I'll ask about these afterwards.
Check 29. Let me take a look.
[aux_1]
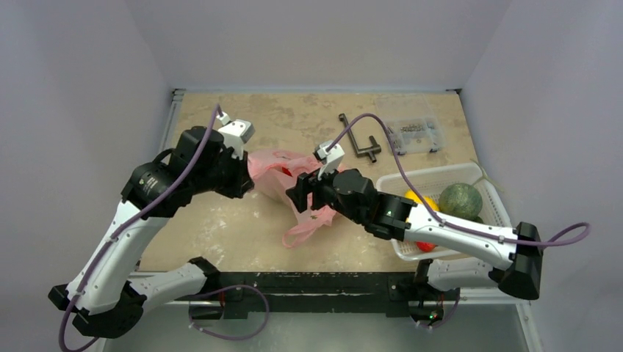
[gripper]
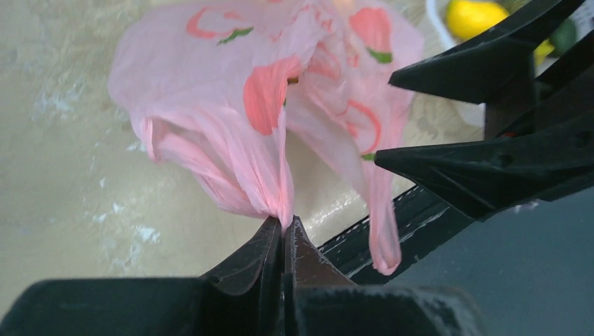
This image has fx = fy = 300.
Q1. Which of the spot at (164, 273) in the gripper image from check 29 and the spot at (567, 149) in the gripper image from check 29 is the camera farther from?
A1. the spot at (164, 273) in the gripper image from check 29

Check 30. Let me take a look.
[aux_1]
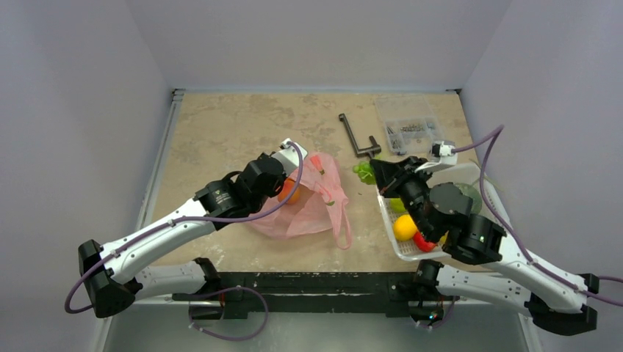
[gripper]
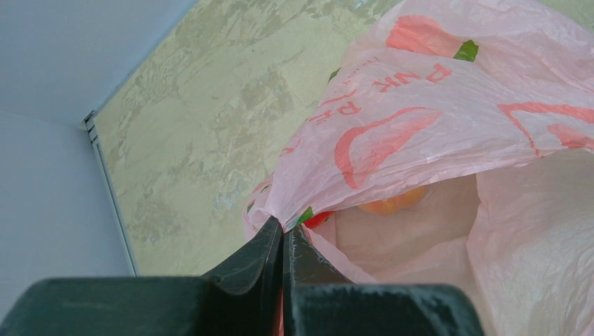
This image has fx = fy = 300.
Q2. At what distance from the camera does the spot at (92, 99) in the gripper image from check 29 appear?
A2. 399 mm

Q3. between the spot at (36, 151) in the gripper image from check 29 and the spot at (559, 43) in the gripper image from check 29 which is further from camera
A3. the spot at (559, 43) in the gripper image from check 29

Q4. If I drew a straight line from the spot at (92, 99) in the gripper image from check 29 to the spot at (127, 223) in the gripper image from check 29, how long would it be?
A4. 173 mm

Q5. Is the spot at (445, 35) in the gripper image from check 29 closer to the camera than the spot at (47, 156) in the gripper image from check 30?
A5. yes

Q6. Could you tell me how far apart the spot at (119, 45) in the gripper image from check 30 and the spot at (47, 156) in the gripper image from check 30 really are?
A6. 259 mm

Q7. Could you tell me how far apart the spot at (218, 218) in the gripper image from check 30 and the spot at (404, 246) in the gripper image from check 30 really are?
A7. 264 mm

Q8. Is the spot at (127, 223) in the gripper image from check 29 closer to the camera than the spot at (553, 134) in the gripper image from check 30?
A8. no

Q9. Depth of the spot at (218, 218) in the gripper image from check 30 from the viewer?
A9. 447 mm

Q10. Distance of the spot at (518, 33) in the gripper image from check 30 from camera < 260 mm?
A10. yes

